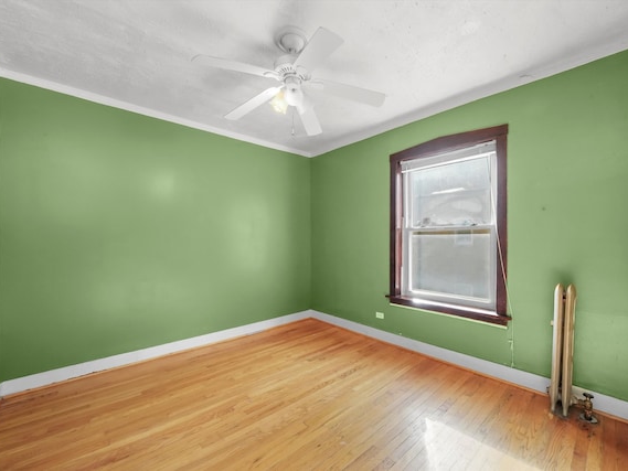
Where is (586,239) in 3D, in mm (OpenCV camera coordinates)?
(2095, 34, 2017)

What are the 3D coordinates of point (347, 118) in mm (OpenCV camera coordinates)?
(400, -1381, 3212)

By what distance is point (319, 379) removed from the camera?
252 cm

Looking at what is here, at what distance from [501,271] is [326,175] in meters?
2.69

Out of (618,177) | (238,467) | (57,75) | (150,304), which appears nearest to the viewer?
(238,467)

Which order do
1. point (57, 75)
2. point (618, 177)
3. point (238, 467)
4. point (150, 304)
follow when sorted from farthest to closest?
point (150, 304) > point (57, 75) > point (618, 177) > point (238, 467)

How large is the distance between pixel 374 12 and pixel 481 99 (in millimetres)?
1552

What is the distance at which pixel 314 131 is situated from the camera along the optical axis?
8.23ft

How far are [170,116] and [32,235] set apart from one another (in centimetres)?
175

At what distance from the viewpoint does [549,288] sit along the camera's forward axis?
219 centimetres

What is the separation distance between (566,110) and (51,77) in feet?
14.3

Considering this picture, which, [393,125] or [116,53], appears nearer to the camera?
[116,53]

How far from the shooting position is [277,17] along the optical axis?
1.73m

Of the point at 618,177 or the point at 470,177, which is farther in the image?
the point at 470,177

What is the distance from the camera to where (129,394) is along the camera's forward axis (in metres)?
2.36

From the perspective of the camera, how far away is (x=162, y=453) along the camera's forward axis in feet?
5.56

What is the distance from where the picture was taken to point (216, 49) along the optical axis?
205 cm

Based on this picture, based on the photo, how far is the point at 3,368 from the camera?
2352 millimetres

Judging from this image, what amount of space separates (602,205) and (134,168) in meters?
4.21

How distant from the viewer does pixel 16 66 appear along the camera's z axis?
2337 millimetres

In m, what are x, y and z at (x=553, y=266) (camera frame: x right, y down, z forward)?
(1.98, 0.25, 2.17)

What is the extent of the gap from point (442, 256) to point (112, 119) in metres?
3.77

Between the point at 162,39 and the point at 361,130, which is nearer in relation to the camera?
the point at 162,39
